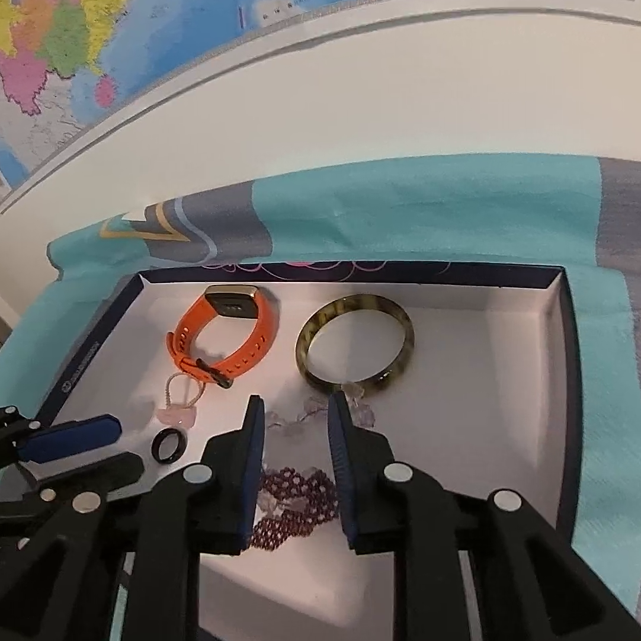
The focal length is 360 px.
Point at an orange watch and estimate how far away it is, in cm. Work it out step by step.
Pixel: (226, 300)
Edge pixels: (189, 375), (262, 291)
Size in the image = sqrt((262 - 189)**2 + (375 - 291)**2) = 111 px
True size ~ 6.4 cm
Distance = focal length * true size / size in the image = 360 * 6.4 / 111 = 20.8 cm
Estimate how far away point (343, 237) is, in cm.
26.5
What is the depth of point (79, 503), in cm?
6.4
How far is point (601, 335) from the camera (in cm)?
12.8
